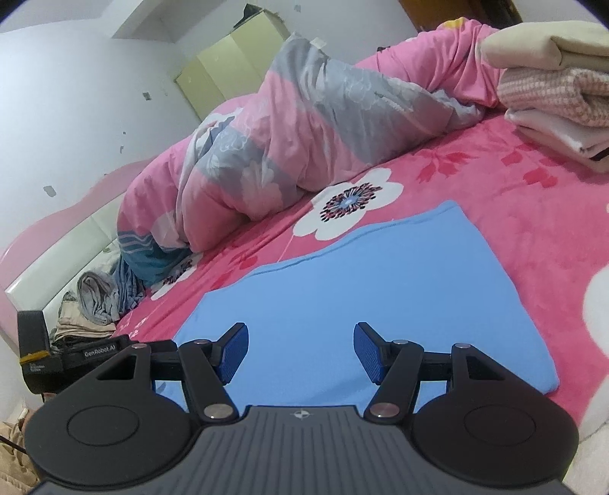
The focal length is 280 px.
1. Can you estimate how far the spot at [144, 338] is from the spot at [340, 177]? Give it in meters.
0.57 meters.
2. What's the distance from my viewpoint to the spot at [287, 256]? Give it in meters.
0.51 meters.
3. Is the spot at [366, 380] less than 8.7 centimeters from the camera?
No.
